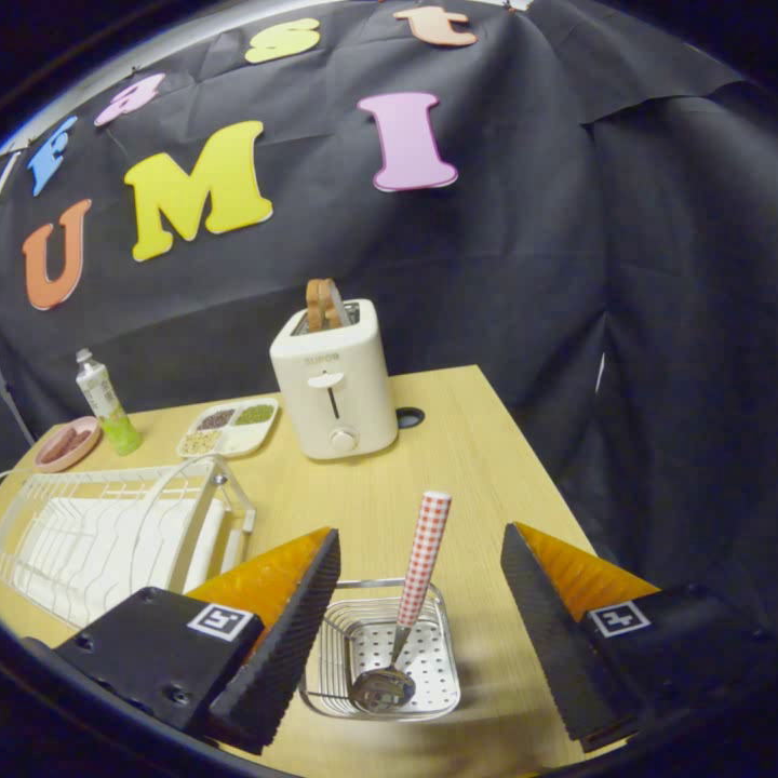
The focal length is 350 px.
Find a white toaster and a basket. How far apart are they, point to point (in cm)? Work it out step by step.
White toaster: pixel (329, 360), depth ≈ 34.0 cm
Basket: pixel (357, 622), depth ≈ 19.1 cm
Offset in the image plane ≈ 22.9 cm
Depth offset = 34.0 − 19.1 = 14.9 cm
Total distance = √(offset in the image plane² + depth offset²) = √(22.9² + 14.9²) = 27.3 cm
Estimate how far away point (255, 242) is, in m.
0.556
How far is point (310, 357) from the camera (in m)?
0.336
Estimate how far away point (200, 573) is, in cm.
22.8
